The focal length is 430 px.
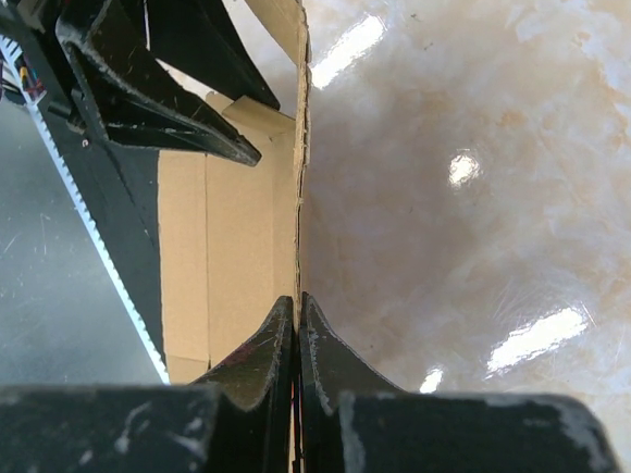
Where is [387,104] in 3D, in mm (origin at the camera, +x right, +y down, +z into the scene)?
(51, -92, 301)

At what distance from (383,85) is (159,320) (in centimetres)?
27.7

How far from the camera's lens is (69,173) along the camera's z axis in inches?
16.39

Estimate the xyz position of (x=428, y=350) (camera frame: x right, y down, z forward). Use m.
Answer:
(0.079, 0.081, 0.300)

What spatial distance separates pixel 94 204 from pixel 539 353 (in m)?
0.40

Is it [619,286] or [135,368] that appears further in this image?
[135,368]

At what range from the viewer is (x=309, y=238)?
32.9cm

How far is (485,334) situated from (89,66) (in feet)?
0.88

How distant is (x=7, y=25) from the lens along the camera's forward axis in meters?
0.15

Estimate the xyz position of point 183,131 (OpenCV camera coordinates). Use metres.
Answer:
(-0.068, -0.054, 0.219)

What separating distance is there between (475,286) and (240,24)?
0.27 metres

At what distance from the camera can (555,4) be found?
10.22 inches

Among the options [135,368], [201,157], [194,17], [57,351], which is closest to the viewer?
[194,17]

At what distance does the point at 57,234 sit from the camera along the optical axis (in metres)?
0.43

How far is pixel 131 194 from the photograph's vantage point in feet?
1.27

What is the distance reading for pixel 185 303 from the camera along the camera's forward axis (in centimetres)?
34.4

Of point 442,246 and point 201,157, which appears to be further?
point 201,157

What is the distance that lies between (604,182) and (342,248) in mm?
171

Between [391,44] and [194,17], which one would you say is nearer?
[194,17]

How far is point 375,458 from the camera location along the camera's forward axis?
0.099ft

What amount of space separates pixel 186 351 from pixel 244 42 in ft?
0.84

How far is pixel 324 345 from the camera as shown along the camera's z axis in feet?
0.32

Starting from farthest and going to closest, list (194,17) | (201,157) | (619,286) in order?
(201,157) → (619,286) → (194,17)
